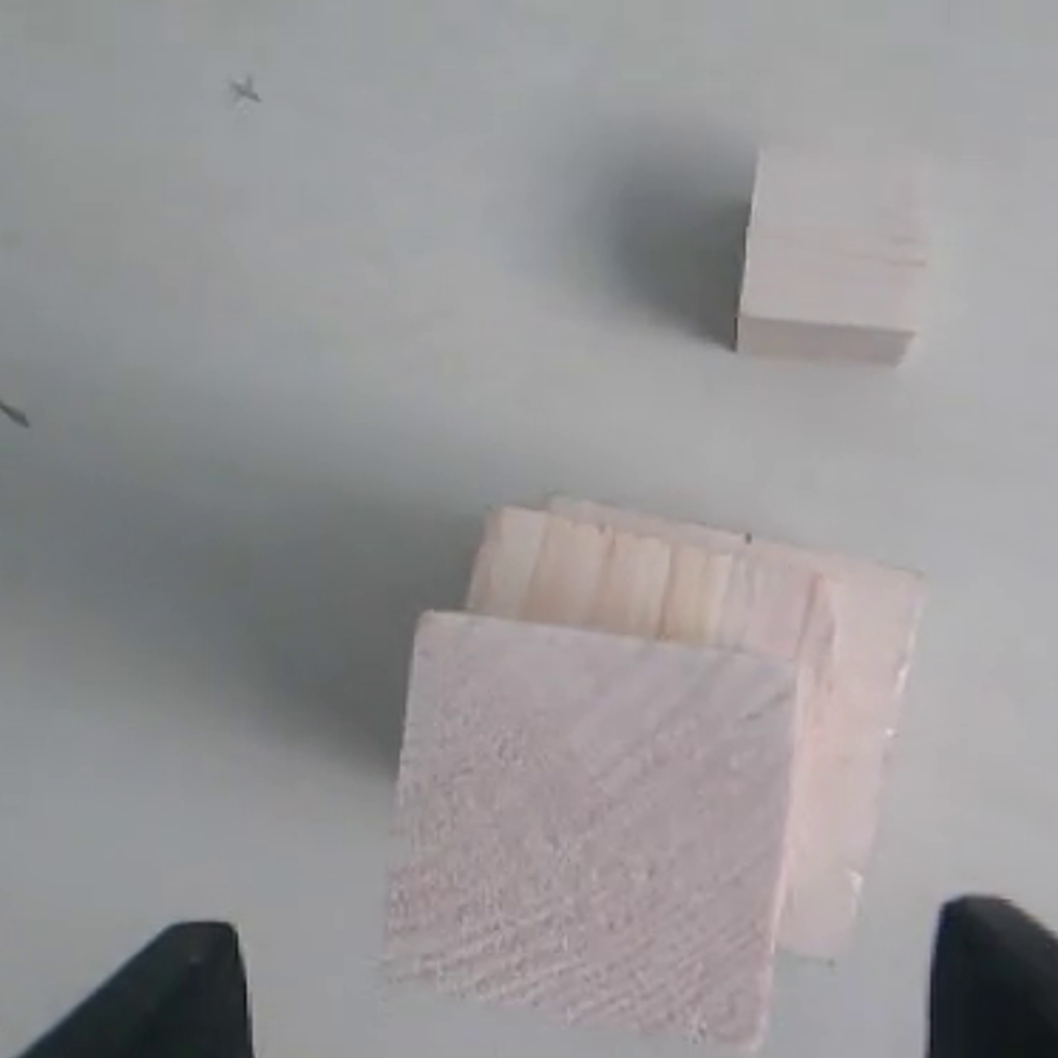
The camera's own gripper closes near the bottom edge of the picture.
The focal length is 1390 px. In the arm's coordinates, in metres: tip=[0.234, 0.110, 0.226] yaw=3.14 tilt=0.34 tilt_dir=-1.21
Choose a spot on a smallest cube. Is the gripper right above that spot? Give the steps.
Smallest cube: pixel (832, 282)
Spot straight below the gripper: (624, 882)
Offset right in the image ≈ 0.036 m
Offset up in the image ≈ 0.106 m
Image right, in the arm's axes = (cos(yaw), sin(yaw)) = (cos(3.14), sin(3.14)) = (-1.000, 0.002)
Image up, in the arm's axes = (-sin(yaw), cos(yaw)) = (-0.002, -1.000)
Move = offset right * image right + offset up * image up = 0.036 * (-1.000, 0.002) + 0.106 * (-0.002, -1.000) = (-0.036, -0.106) m
Goal = tip + move = (0.234, 0.110) + (-0.036, -0.106) = (0.198, 0.004) m
Length of the move = sqrt((-0.036)^2 + (-0.106)^2) = 0.112 m
Lined up (within 0.02 m)? 0.112 >= 0.02, so no
